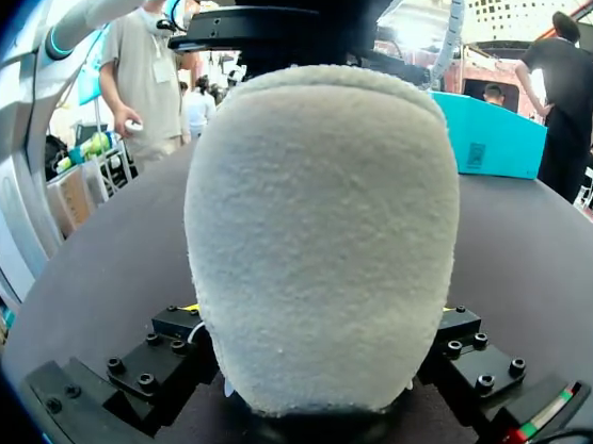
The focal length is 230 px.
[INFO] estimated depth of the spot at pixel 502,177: 0.31 metres.
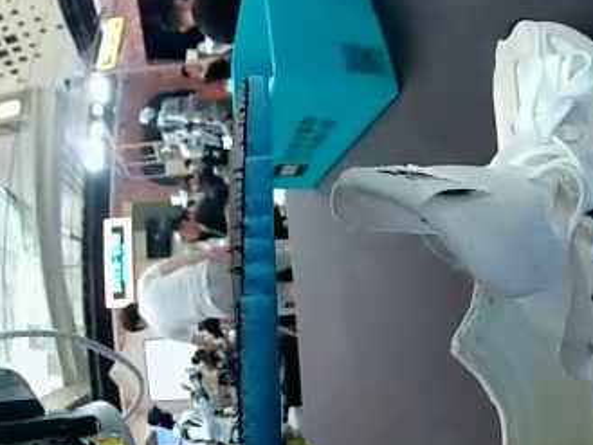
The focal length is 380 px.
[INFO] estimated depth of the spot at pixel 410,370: 0.39 metres.
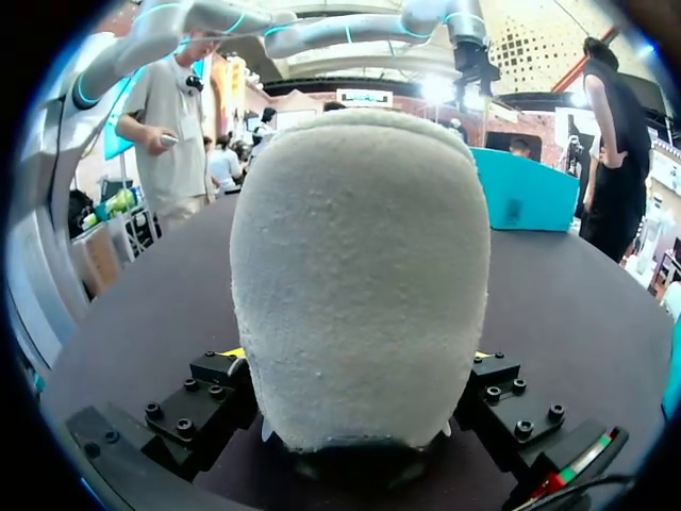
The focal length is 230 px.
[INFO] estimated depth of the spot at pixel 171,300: 0.17 metres.
